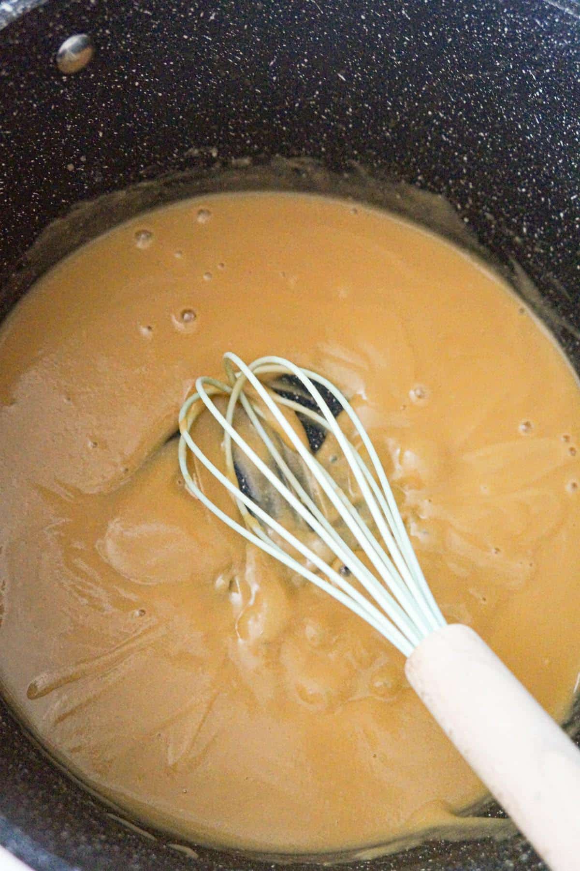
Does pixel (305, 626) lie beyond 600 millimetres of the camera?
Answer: no
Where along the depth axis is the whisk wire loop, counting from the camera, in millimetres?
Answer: about 420 millimetres
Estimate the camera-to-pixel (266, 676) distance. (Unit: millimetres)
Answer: about 457 millimetres
